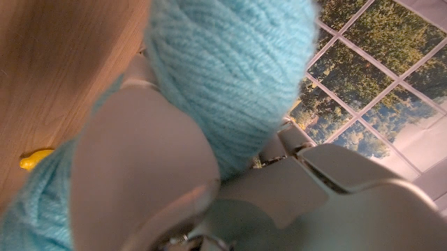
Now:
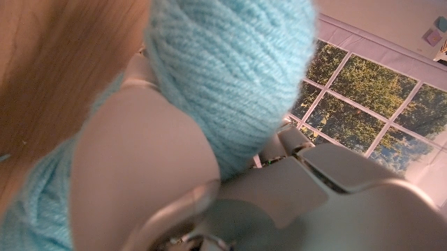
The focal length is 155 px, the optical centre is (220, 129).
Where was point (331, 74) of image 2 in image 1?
[349, 18]
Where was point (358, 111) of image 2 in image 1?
[367, 64]
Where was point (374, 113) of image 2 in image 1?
[385, 69]
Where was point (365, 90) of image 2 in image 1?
[382, 41]
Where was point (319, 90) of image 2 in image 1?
[331, 36]
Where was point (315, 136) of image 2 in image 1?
[313, 87]
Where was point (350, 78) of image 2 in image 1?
[370, 24]
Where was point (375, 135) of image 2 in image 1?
[378, 93]
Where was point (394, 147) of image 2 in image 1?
[395, 107]
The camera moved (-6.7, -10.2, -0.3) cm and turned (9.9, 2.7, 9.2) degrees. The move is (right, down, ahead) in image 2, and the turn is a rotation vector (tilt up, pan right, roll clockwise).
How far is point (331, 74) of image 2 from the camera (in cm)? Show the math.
In image 1: (349, 18)
Lens distortion: small, but non-square pixels can throw off triangulation
Depth by eye ≈ 53.8 cm
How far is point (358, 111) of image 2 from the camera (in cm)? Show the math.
In image 1: (367, 64)
Lens distortion: small, but non-square pixels can throw off triangulation
Depth by eye ≈ 50.0 cm
